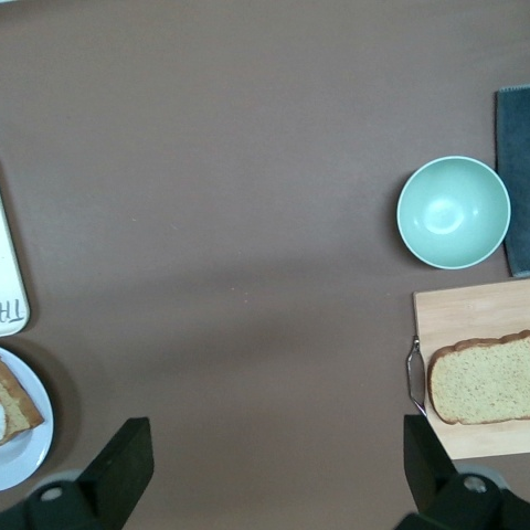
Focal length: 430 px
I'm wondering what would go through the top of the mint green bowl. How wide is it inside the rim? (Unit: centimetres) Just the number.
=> 12.4
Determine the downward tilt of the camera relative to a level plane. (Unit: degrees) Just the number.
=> 80
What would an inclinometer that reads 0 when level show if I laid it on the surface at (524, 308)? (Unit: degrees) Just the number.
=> 0
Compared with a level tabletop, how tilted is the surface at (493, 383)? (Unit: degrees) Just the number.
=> 6
